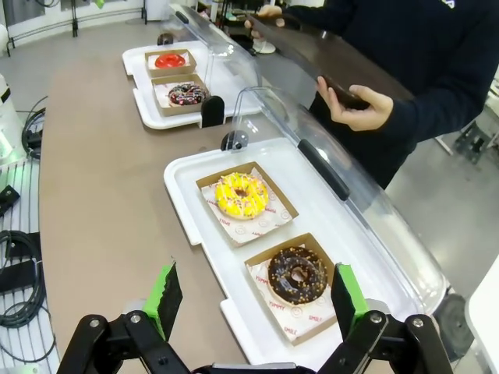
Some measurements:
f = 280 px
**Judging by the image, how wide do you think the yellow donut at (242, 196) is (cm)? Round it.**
9 centimetres

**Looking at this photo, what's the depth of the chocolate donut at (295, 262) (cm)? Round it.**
41 centimetres

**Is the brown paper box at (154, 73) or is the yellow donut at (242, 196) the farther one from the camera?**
The brown paper box

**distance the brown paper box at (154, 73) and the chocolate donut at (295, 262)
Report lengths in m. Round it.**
0.64 metres

